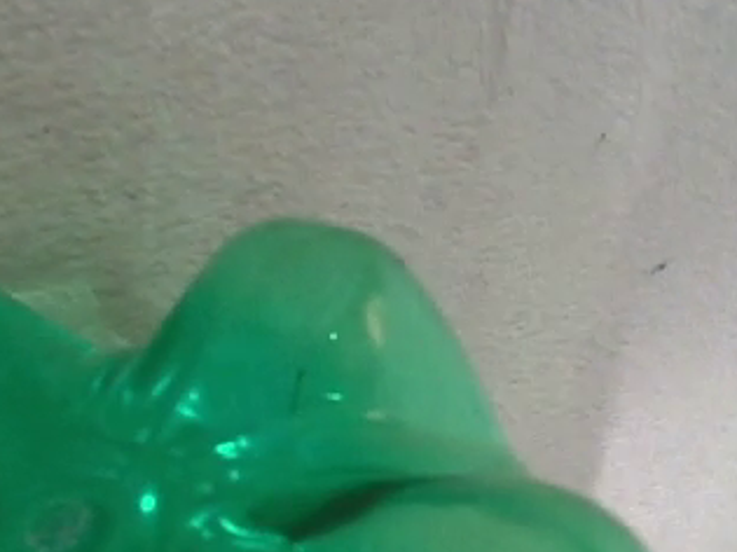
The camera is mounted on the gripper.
- farther from lens, the point at 490,354 or the point at 628,408: The point at 628,408.
- estimated 3D distance, the point at 628,408 to the point at 724,256: 2 centimetres.
- camera-nearest of the point at 623,31 and the point at 115,195: The point at 115,195.
- depth at the point at 728,211: 12 centimetres.
- estimated depth of the point at 724,256: 12 centimetres.
- dist the point at 623,31 to the point at 115,195: 5 centimetres.
